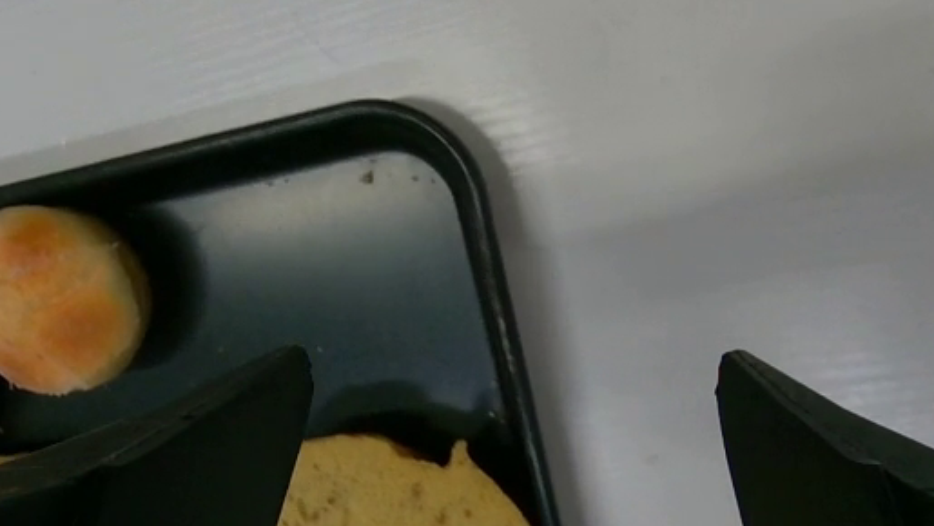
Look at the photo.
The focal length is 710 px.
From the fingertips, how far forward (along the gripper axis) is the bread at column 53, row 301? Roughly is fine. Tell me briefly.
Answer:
Roughly 6 centimeters.
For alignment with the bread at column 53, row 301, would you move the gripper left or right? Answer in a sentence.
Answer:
That's left.
